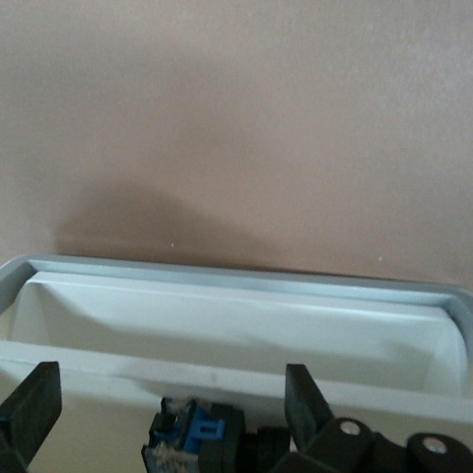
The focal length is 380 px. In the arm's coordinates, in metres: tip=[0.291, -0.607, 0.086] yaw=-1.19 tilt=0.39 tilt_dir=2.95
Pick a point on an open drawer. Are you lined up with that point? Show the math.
Open drawer: at (243, 284)
Spot straight below the gripper: (175, 380)
Gap right in the picture: about 0.022 m
Gap up in the picture: about 0.007 m
Picture right, in the arm's axes = (cos(yaw), sin(yaw)) = (cos(-1.19), sin(-1.19)) = (0.372, -0.928)
Picture up, in the arm's axes = (-sin(yaw), cos(yaw)) = (0.928, 0.372)
Move = gap right * picture right + gap up * picture up = 0.022 * (0.372, -0.928) + 0.007 * (0.928, 0.372) = (0.015, -0.018) m
New position = tip + move = (0.291, -0.607) + (0.015, -0.018) = (0.306, -0.625) m
Length of the move = sqrt(0.015^2 + (-0.018)^2) = 0.023 m
Lined up (within 0.02 m)? 0.023 >= 0.02, so no
